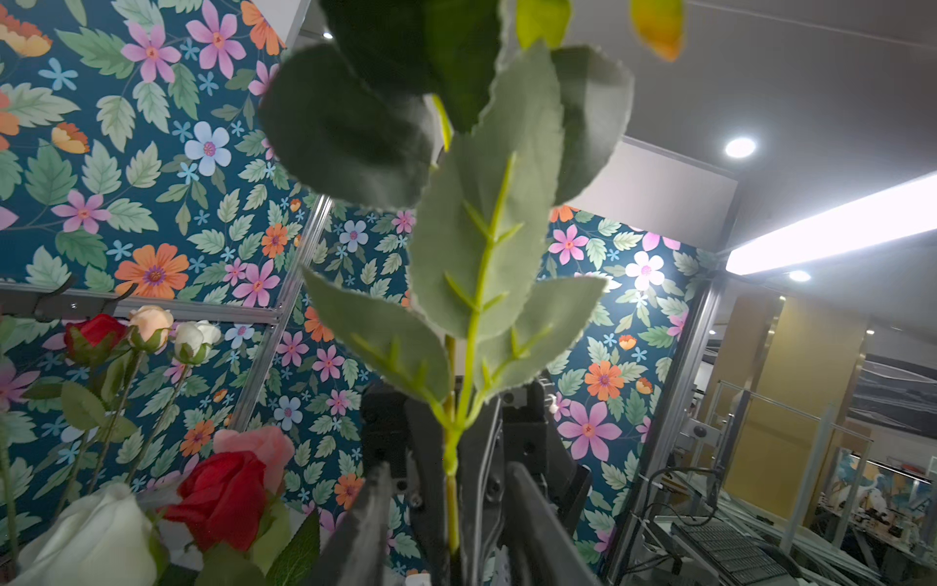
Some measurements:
The gap from the gripper tips to the white rose at pixel 92,550 is around 200 mm.
